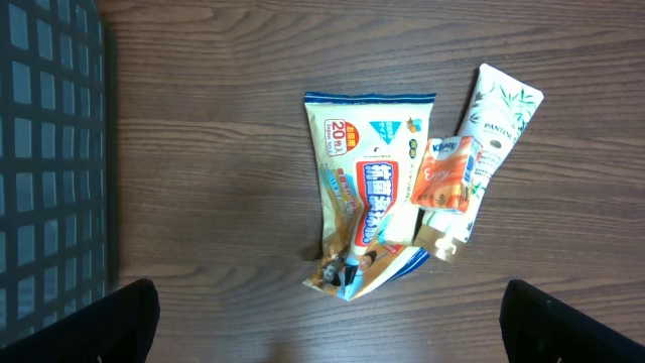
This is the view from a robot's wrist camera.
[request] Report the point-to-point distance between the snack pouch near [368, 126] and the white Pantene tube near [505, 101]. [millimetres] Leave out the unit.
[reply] 150
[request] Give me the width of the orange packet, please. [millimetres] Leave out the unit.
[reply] 51
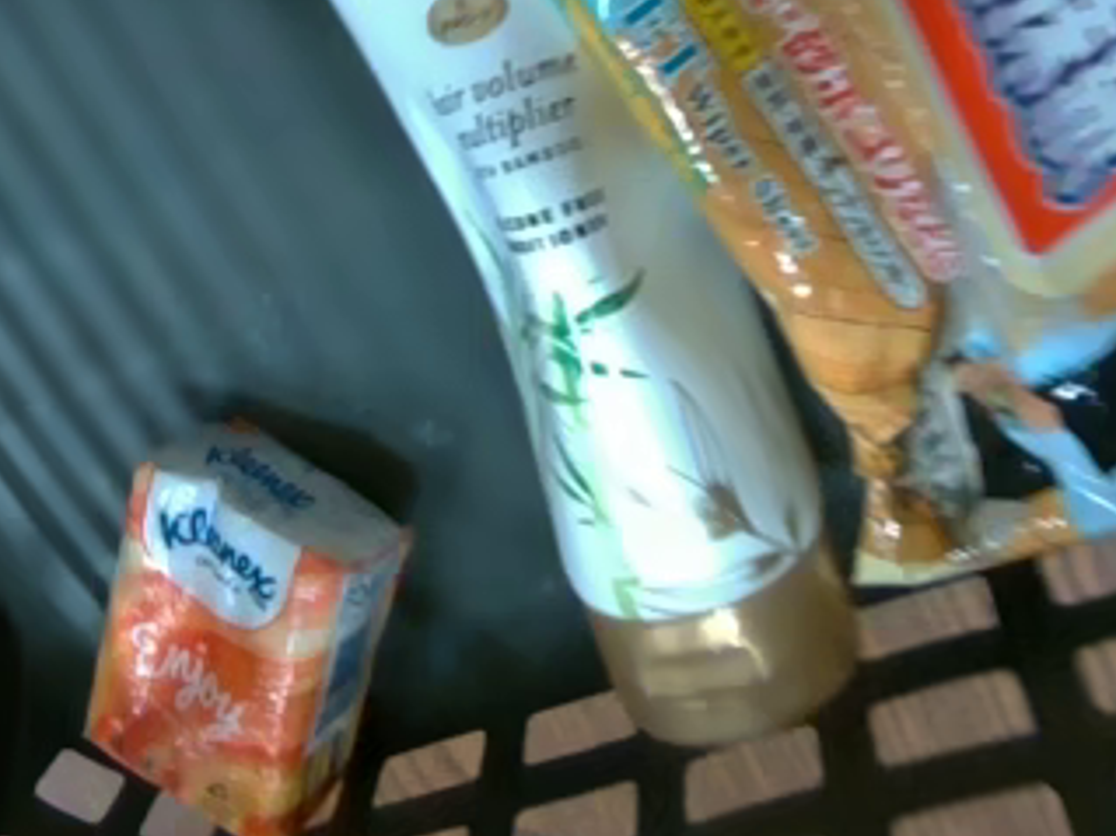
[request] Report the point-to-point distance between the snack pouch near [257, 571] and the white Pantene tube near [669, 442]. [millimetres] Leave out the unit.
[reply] 89
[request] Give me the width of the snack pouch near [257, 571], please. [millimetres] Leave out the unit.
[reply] 53
